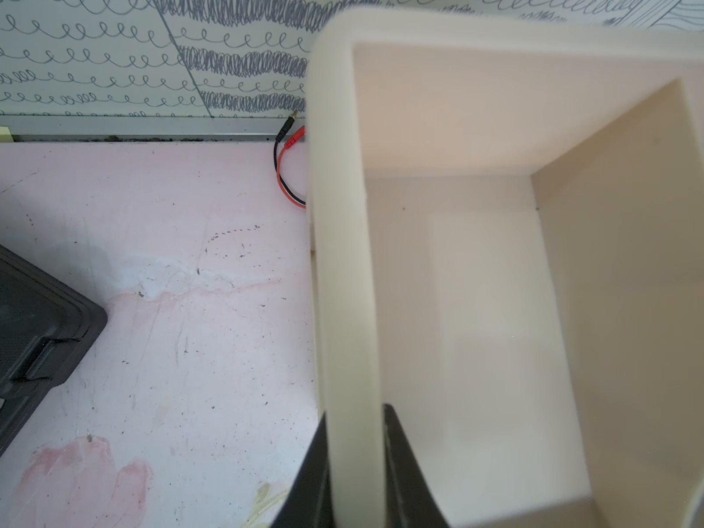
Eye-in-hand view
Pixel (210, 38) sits 25.8 centimeters from the camera.
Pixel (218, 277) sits 31.8 centimeters from the camera.
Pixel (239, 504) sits 29.1 centimeters from the camera.
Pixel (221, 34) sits 25.5 centimeters from the camera.
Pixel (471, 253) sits 15.9 centimeters from the camera.
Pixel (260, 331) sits 31.6 centimeters from the camera.
